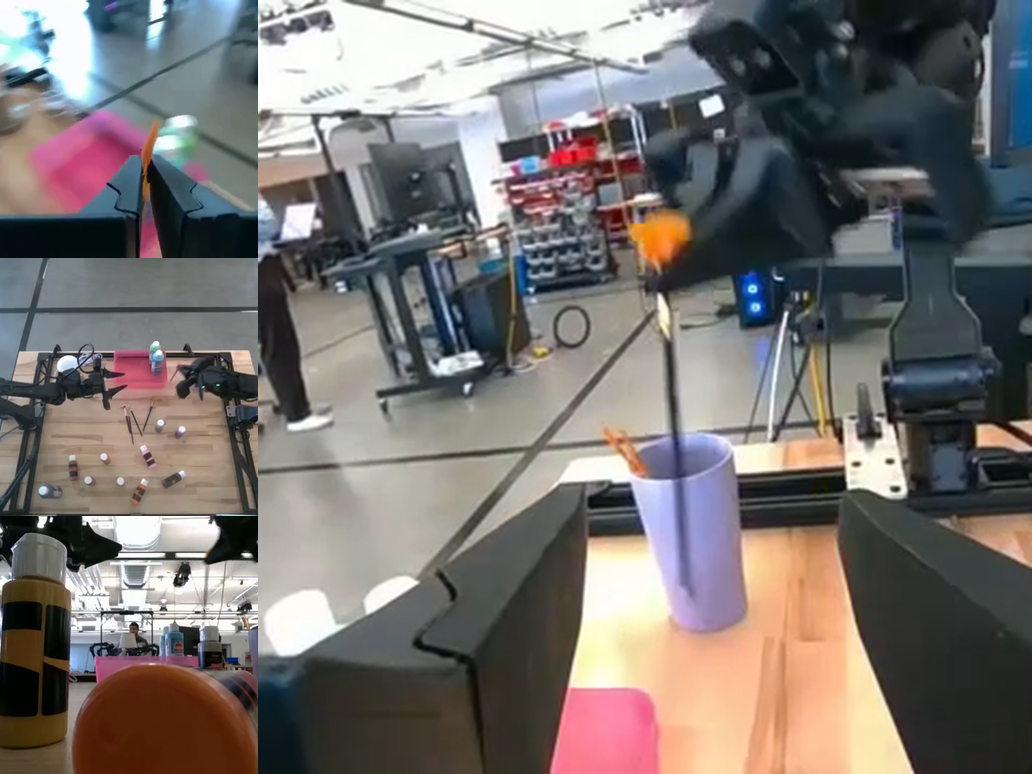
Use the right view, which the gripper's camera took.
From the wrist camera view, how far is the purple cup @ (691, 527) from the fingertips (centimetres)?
37 centimetres.

